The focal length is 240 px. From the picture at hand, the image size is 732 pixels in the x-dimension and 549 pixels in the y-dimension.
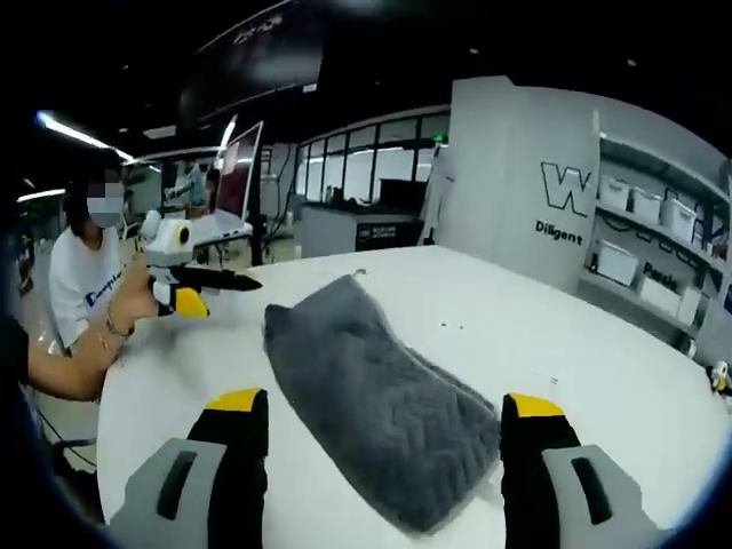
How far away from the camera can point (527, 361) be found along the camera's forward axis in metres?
0.34

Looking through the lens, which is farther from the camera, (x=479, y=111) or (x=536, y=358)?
(x=479, y=111)

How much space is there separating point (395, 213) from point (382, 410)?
7.957 ft

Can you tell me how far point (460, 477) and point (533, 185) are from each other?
8.726 ft

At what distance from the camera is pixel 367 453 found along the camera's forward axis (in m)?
0.17

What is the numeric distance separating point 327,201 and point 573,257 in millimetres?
2786

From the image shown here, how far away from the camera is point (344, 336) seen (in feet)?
1.00

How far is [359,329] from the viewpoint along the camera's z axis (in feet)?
1.04

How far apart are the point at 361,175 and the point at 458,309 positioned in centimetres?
464.2

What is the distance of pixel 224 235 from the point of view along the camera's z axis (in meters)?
0.43

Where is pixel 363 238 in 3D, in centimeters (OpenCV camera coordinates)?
(-13.6, -44.1, 230.2)

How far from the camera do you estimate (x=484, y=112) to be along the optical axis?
202.3cm

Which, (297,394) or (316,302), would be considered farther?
(316,302)

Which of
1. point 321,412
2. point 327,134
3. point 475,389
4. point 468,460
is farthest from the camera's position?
point 327,134

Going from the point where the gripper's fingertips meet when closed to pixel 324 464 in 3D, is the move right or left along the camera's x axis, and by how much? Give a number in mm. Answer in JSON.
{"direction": "left", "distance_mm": 60}

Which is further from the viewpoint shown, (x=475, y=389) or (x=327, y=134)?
(x=327, y=134)

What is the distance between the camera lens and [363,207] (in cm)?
251.5

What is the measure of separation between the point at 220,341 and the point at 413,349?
30.5 centimetres

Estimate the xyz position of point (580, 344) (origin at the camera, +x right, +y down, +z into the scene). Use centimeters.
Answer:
(44.8, 13.4, 37.9)

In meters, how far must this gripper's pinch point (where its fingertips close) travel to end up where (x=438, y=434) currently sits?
0.11

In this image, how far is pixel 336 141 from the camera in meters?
4.92

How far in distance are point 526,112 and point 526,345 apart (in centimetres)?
273.4

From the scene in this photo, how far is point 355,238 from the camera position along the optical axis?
7.355 feet

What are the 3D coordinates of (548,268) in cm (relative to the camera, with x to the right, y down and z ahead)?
(175.4, -16.3, 202.3)

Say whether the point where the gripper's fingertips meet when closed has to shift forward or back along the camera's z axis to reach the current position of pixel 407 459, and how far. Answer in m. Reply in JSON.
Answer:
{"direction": "forward", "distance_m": 0.036}

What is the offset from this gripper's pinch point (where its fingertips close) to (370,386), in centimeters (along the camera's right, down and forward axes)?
(-1.9, 5.2, 11.1)

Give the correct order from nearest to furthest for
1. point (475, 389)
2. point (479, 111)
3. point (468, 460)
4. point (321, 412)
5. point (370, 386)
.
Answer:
1. point (468, 460)
2. point (321, 412)
3. point (370, 386)
4. point (475, 389)
5. point (479, 111)
